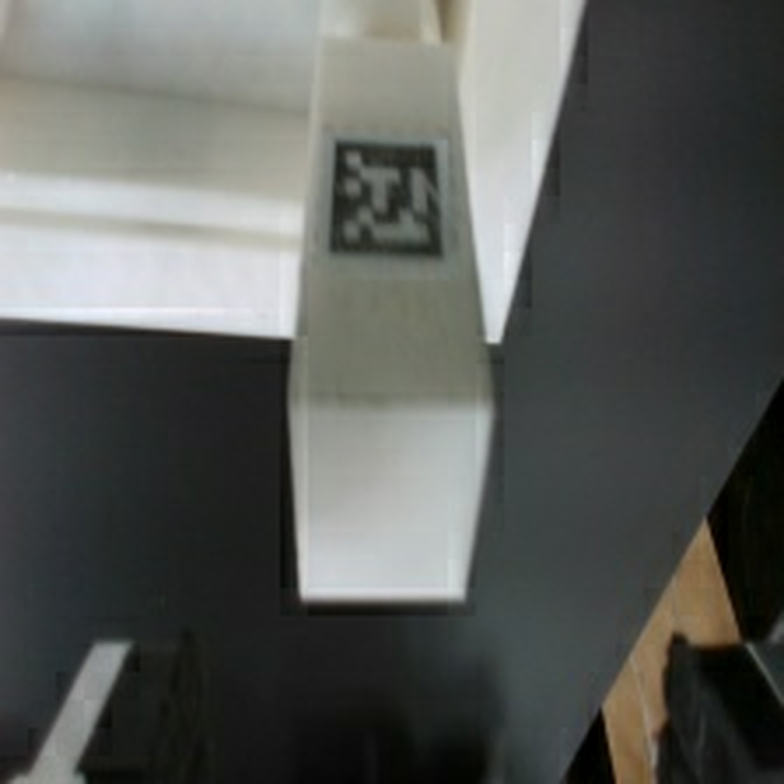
[request] Confirm or deny: the leg @ column 386, row 386 is wider than 4 centimeters. Return a boolean.
[reply] False
[request] Range to the leg @ column 386, row 386, in centimeters?
[reply] 8.5
